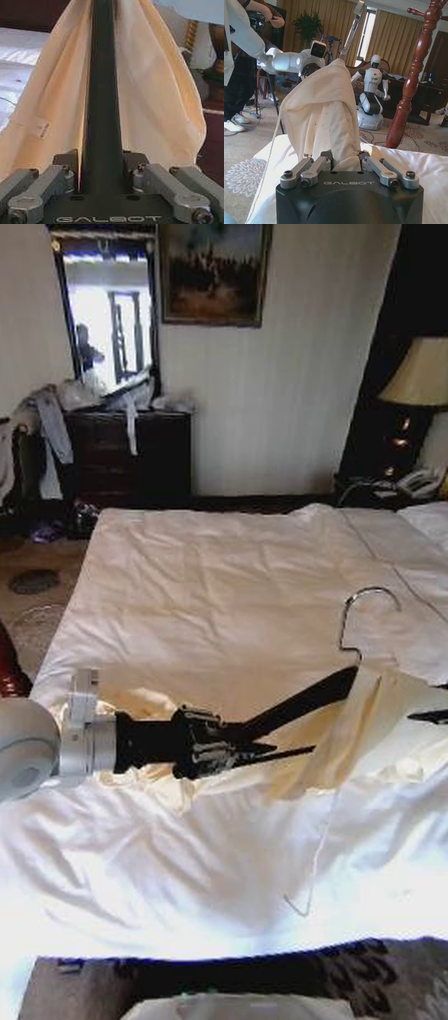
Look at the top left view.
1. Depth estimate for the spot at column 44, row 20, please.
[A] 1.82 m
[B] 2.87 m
A
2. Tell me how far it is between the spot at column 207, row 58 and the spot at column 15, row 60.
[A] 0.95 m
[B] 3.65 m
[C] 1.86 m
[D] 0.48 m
A
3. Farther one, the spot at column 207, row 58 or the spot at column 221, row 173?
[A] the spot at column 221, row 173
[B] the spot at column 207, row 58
B
